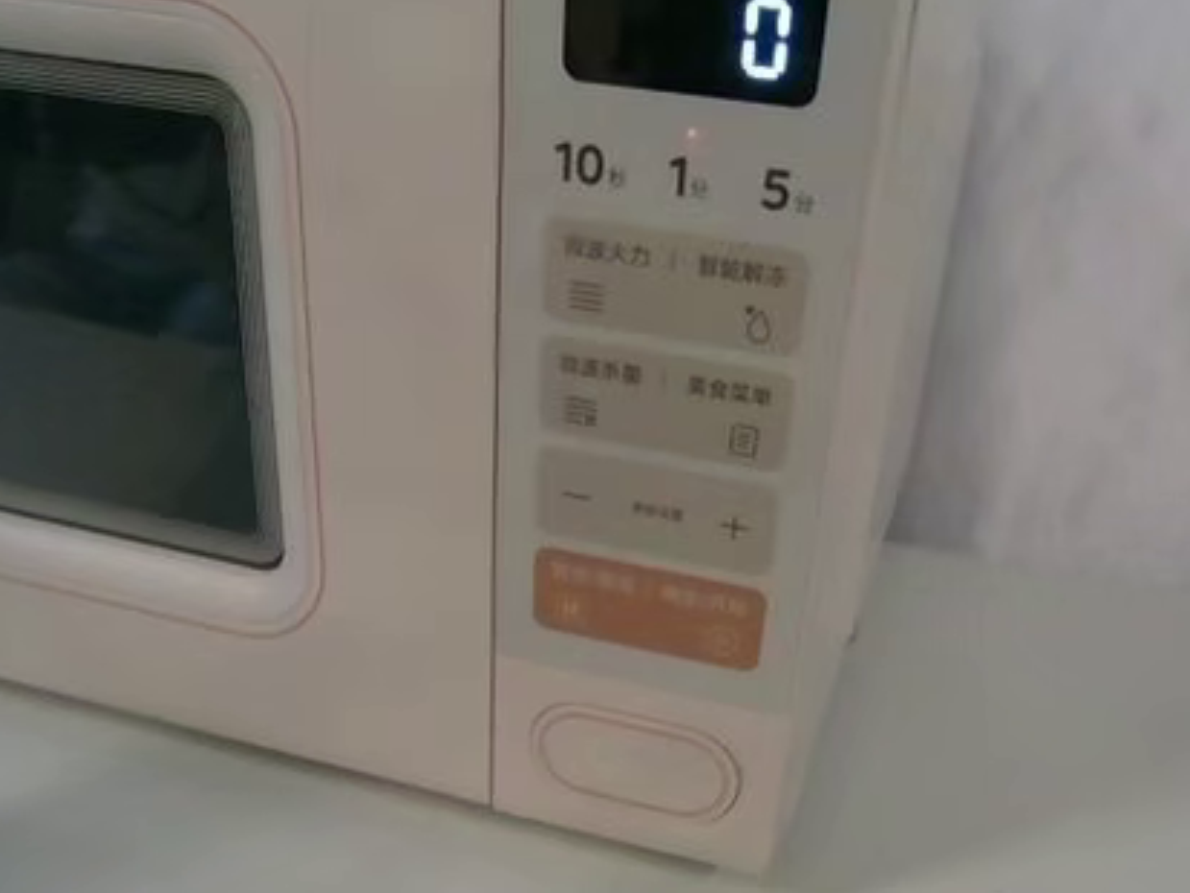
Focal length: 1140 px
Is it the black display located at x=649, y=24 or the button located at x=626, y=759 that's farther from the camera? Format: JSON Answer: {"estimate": "button"}
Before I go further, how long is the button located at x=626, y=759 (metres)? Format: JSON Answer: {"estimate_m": 0.056}
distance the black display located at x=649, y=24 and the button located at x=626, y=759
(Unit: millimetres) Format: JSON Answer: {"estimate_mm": 174}
